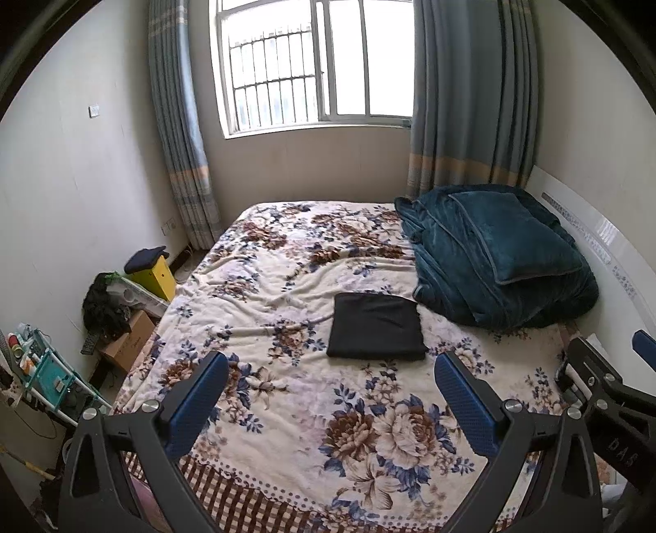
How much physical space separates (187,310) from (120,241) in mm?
1016

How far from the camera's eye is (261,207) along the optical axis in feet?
4.927

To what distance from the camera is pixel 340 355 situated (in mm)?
709

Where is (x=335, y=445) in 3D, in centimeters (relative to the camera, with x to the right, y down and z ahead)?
(1.5, 40.0, 50.4)

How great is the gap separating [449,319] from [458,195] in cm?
64.6

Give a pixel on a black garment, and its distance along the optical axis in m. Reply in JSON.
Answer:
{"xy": [376, 327], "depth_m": 0.773}

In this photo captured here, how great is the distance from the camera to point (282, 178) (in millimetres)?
1657

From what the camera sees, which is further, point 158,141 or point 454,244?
point 158,141

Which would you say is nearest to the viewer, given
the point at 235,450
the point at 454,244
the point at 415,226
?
the point at 235,450

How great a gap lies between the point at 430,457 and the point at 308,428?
320 millimetres

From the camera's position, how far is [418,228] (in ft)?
3.525

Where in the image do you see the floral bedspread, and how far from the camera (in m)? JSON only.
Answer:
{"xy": [287, 393], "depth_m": 0.617}

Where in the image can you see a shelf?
(44,377)

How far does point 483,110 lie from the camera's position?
1034 millimetres

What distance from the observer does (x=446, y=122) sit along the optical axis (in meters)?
1.133

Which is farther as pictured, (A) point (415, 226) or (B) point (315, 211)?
(B) point (315, 211)

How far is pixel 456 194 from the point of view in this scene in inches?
42.00

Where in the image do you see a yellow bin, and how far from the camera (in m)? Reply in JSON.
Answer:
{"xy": [153, 275], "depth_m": 1.290}

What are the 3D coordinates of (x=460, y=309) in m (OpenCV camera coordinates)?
(0.431, 0.103, 0.746)

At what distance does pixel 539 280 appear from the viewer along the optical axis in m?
0.623

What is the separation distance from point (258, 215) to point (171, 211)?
93.7cm
